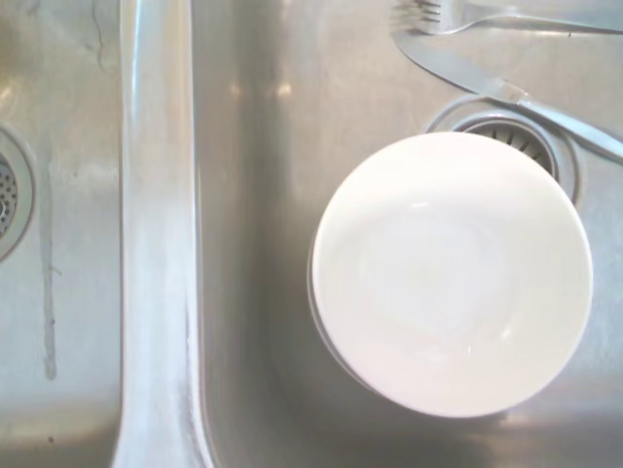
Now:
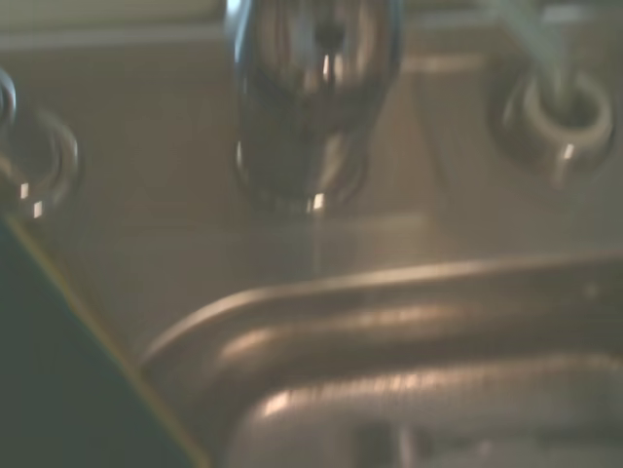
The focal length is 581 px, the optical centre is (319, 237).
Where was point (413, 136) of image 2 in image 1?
out of view
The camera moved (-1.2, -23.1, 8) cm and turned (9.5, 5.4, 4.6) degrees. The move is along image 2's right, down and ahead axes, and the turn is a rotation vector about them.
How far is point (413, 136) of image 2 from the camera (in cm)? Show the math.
Match in image 1: out of view, so can't triangulate
Depth by eye ≈ 28.7 cm
